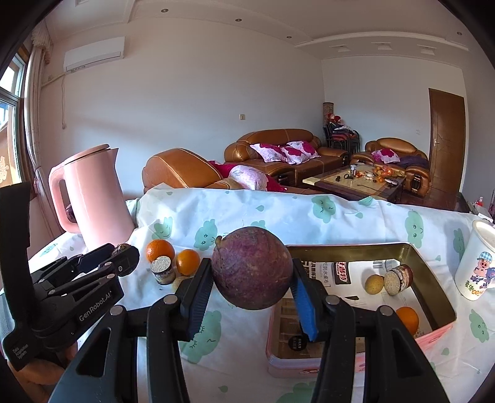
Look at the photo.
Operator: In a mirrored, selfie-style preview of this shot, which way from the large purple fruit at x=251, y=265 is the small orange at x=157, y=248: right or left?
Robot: right
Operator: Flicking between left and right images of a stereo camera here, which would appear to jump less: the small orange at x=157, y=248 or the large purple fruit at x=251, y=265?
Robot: the small orange
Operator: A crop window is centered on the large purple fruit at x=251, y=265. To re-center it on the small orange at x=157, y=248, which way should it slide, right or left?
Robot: left
